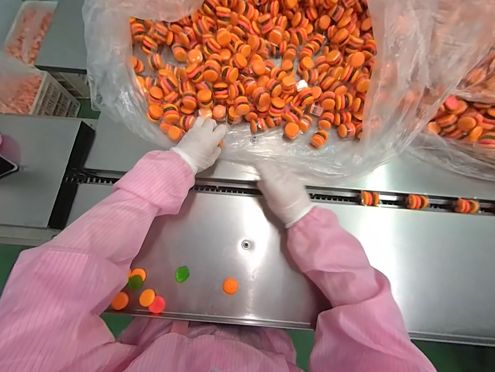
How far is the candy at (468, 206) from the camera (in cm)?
47.0
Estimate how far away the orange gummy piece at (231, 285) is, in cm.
42.0
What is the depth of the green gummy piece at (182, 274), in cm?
42.0
